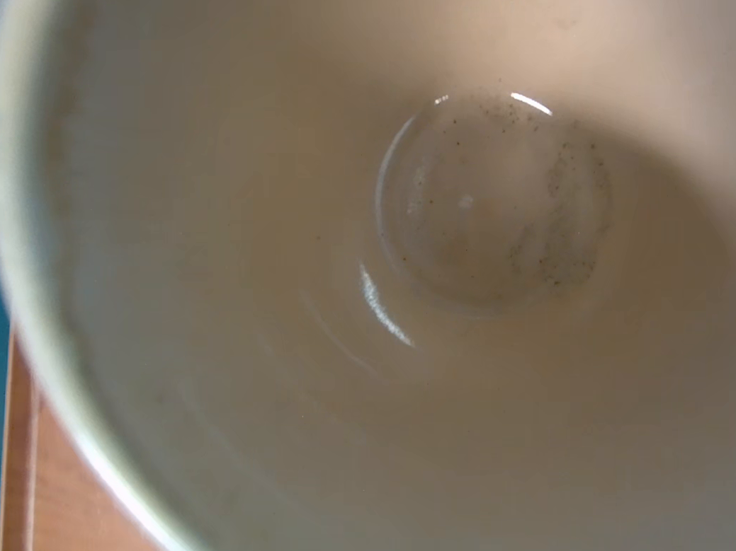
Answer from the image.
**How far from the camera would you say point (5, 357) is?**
Around 0.358 meters

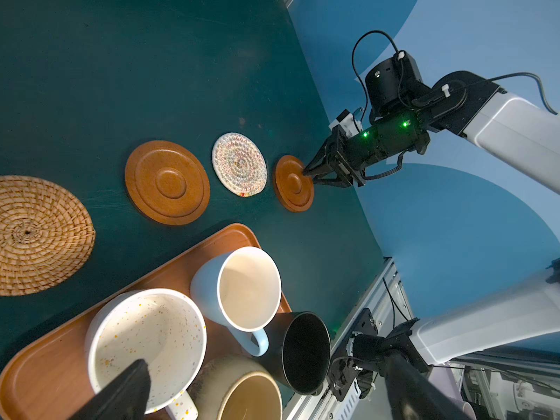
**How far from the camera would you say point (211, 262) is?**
Around 0.260 meters

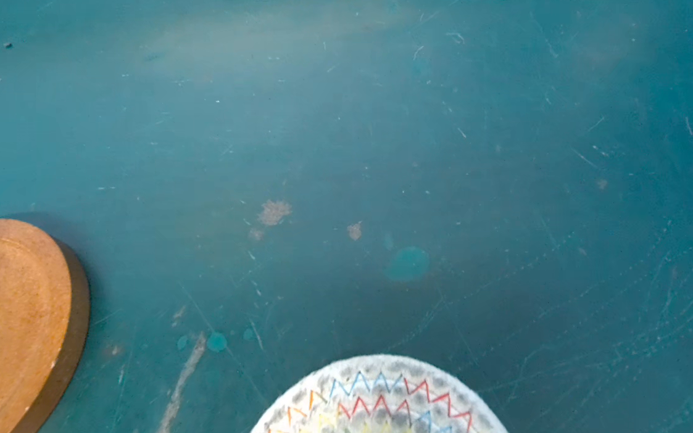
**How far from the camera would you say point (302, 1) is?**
Around 0.275 meters

